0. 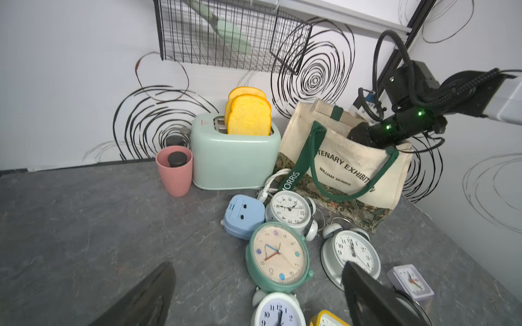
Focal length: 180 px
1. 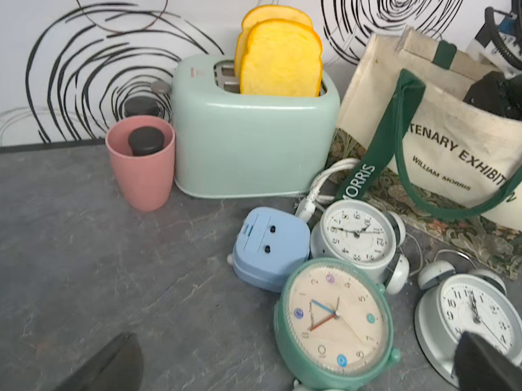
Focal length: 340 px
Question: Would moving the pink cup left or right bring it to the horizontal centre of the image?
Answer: right

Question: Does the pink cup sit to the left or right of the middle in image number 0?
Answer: left

